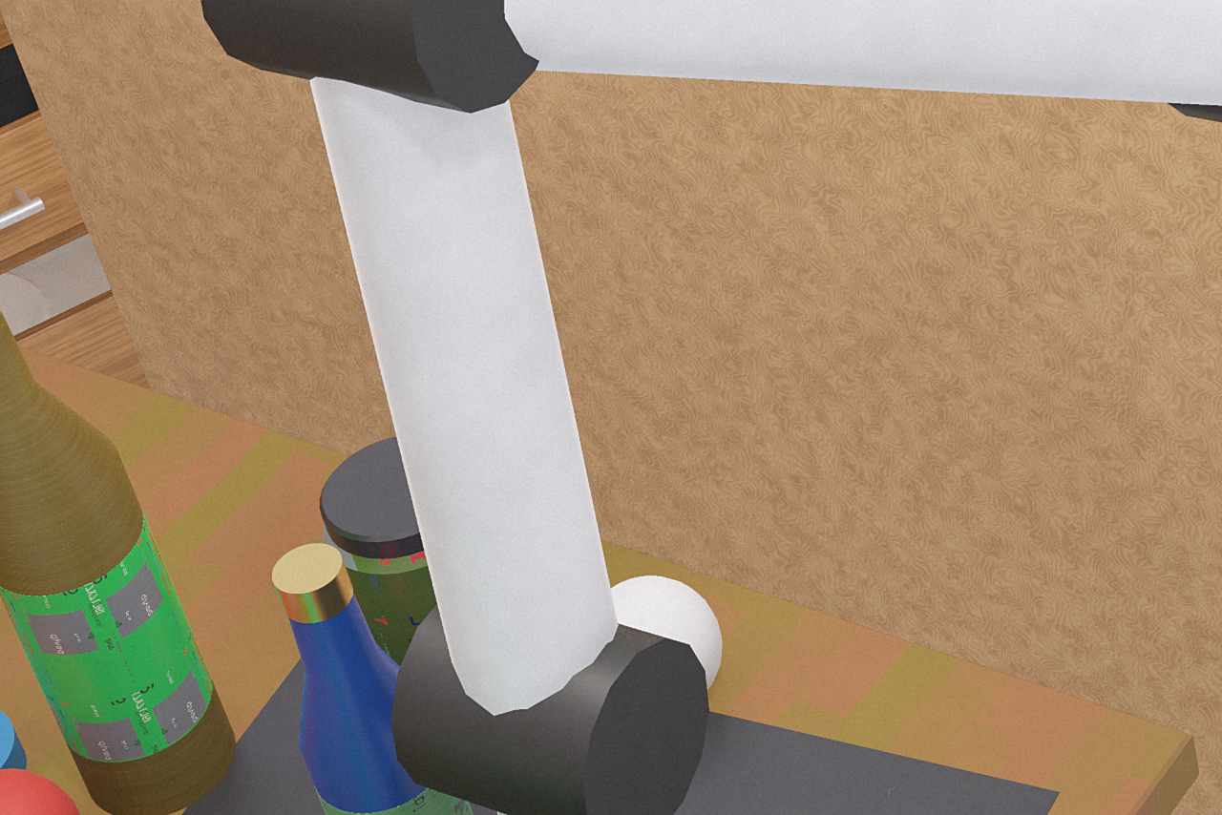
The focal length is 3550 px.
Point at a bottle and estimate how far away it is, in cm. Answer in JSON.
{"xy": [347, 695], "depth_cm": 148.4}
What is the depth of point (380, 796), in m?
1.50
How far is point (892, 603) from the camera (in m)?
2.29
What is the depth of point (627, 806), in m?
1.41
